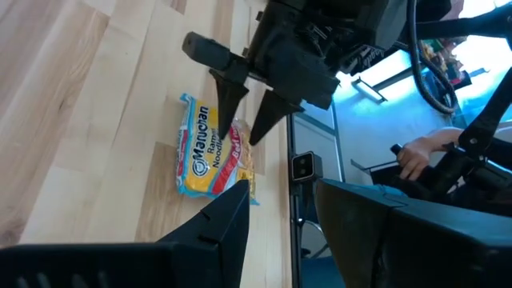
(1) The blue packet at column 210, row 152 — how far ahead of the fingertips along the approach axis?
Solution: 7.8 inches forward.
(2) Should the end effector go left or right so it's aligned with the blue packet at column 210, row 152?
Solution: It's left for the blue packet at column 210, row 152.
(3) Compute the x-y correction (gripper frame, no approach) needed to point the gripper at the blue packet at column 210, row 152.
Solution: The gripper should go 2.8 inches left and 2.3 inches down.
